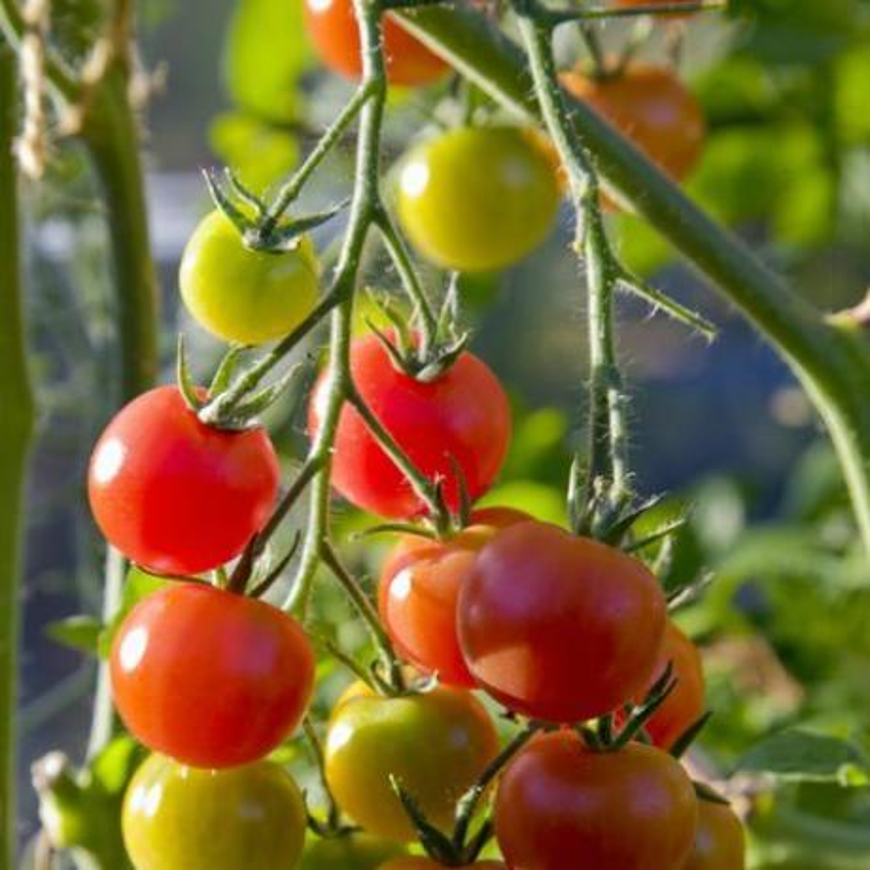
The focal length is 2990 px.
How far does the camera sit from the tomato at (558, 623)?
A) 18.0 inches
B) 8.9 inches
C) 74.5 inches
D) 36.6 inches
A) 18.0 inches
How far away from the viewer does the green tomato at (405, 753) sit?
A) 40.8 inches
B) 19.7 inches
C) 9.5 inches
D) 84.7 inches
B) 19.7 inches
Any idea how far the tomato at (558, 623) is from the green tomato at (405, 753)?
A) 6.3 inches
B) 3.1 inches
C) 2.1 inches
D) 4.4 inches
C) 2.1 inches
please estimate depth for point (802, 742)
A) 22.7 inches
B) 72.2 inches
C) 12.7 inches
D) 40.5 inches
A) 22.7 inches
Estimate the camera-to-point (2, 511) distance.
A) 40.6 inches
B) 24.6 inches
B) 24.6 inches
